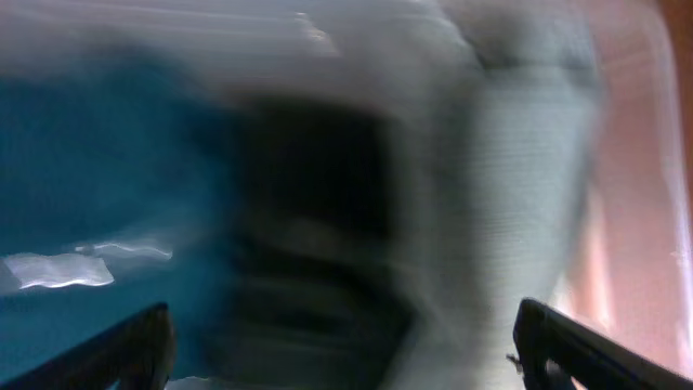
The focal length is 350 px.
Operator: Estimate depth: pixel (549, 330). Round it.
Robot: Roughly 8 cm.
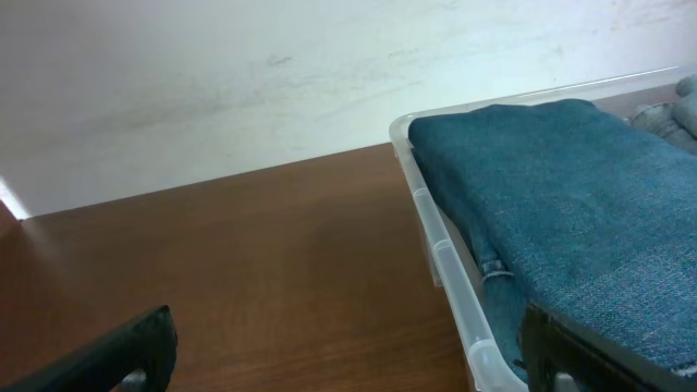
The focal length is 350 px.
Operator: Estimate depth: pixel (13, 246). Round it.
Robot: Roughly 56 cm.
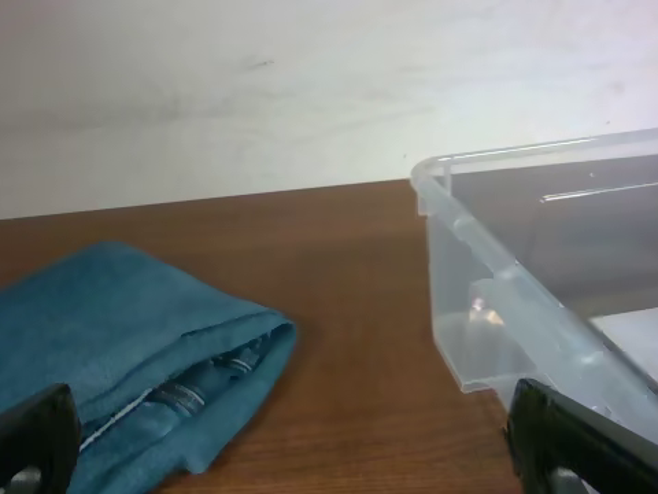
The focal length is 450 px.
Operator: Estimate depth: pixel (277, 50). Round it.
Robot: Roughly 54 cm.
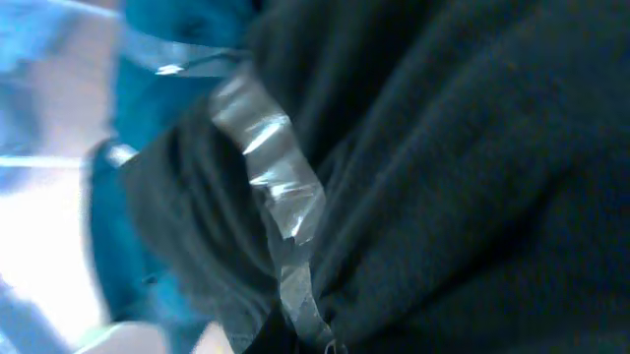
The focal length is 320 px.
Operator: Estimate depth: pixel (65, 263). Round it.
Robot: Roughly 33 cm.
